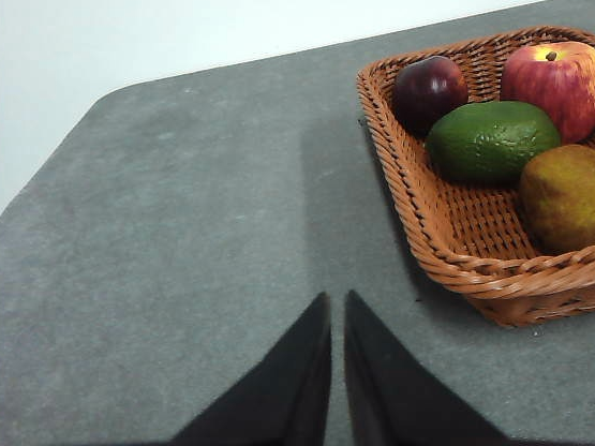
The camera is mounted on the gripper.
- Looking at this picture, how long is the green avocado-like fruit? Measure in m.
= 0.086
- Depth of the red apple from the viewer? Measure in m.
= 0.327
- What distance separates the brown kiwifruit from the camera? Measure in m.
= 0.246
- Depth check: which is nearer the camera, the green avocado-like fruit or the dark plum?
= green avocado-like fruit
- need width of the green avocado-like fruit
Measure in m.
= 0.056
